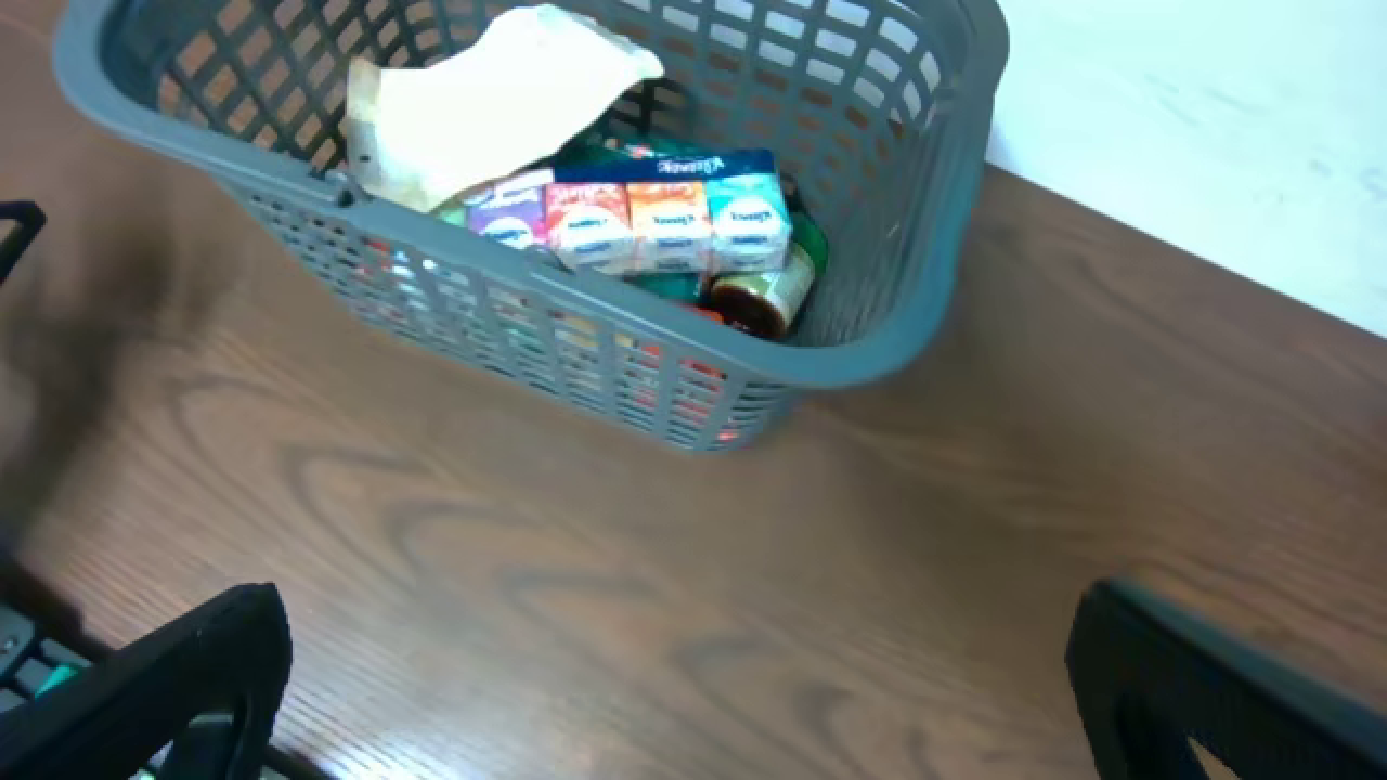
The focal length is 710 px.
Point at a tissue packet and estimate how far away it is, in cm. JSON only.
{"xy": [586, 206], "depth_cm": 47.1}
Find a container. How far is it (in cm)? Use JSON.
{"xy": [839, 83], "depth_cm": 49.1}
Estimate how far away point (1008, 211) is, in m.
0.702
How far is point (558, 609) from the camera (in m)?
0.516
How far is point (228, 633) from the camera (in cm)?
8.6
